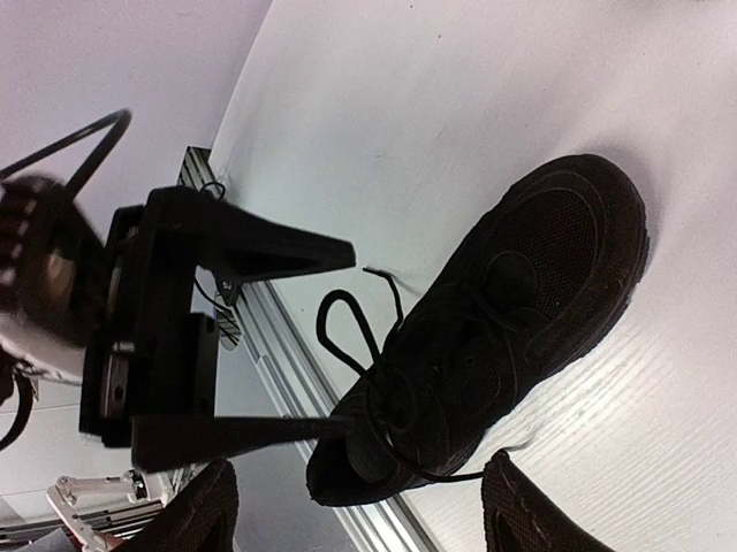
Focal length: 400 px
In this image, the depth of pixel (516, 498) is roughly 7 centimeters.
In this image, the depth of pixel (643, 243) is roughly 17 centimeters.
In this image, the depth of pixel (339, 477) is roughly 25 centimeters.
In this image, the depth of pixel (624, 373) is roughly 20 centimeters.
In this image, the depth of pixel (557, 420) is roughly 23 centimeters.
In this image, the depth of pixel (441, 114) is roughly 29 centimeters.
